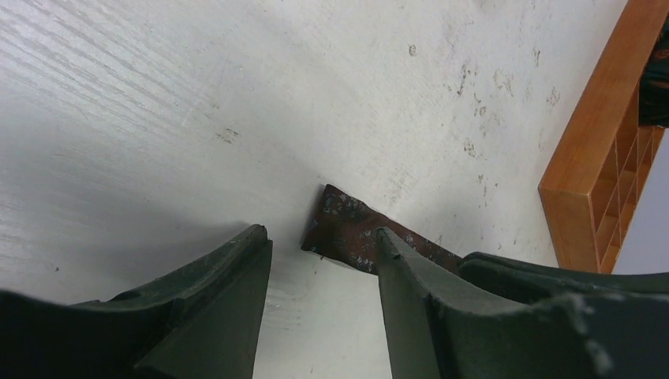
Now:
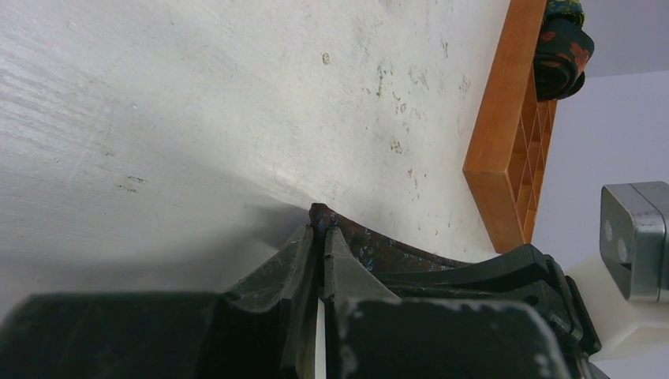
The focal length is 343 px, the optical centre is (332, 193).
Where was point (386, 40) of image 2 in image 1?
[474, 40]
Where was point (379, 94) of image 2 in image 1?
[459, 93]
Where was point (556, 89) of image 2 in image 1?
[663, 114]
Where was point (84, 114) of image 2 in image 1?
[202, 68]
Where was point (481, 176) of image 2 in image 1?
[558, 196]
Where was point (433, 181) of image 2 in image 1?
[504, 192]
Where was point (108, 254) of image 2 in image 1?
[201, 192]
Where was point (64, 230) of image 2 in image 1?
[172, 163]
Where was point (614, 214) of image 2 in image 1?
out of view
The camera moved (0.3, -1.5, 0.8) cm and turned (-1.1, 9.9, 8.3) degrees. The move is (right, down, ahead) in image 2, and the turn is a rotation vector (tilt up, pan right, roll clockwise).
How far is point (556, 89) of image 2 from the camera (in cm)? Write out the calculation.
Match in image 1: (663, 114)
Lens distortion: small
Corrected for the turn = (663, 114) rotated by (1.1, -9.9, -8.3) degrees = (553, 80)
Parallax in y = 80 − 89 = -9 px, too small to triangulate
Estimated depth ≈ 45.5 cm
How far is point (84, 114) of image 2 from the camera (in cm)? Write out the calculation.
Match in image 1: (202, 68)
Lens distortion: small
Corrected for the turn = (202, 68) rotated by (1.1, -9.9, -8.3) degrees = (108, 75)
Parallax in y = 75 − 114 = -39 px
Pixels from centre = 75 − 193 = -118 px
Depth = (focal length × move down − pixels from centre × move ahead) ÷ parallax = (343 × (-1.5) − (-118) × 0.8) ÷ (-39) = (-514.5 − (-94.4)) ÷ (-39) = -420.1 ÷ (-39) = 10.8 cm
